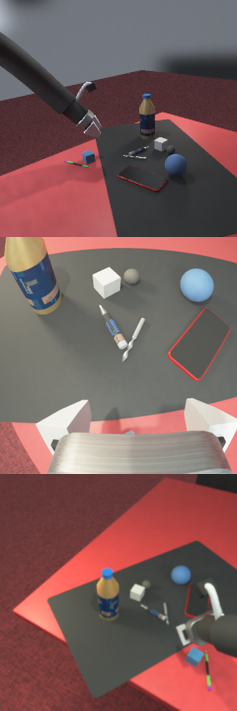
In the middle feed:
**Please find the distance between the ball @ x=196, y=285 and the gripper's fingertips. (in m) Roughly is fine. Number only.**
0.24

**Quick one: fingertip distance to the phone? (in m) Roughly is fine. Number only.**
0.19

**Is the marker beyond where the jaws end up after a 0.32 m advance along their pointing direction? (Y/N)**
N

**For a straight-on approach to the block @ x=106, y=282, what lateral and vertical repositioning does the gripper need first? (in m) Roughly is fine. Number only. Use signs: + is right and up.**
(-0.05, 0.10)

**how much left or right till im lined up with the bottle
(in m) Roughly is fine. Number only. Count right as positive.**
-0.14

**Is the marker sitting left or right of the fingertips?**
left

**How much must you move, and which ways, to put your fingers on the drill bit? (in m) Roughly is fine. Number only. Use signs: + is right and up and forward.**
(-0.01, 0.01, 0.15)

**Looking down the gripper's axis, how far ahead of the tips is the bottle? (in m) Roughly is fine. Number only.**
0.11

